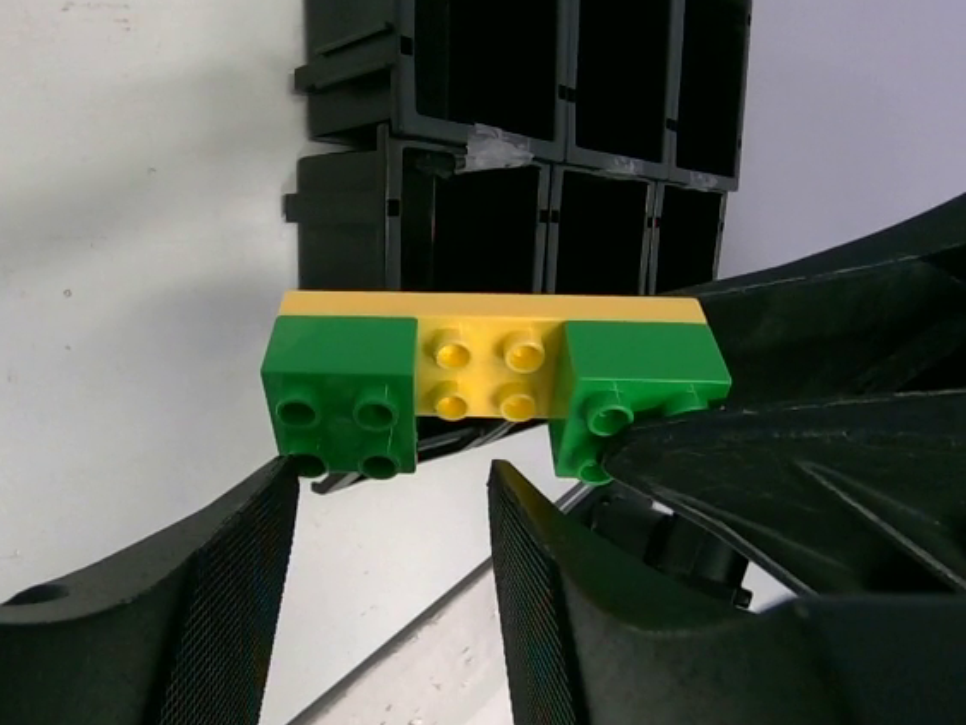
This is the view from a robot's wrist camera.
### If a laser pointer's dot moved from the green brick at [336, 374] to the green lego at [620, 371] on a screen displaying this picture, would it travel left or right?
right

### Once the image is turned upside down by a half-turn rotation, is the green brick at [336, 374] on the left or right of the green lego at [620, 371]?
right

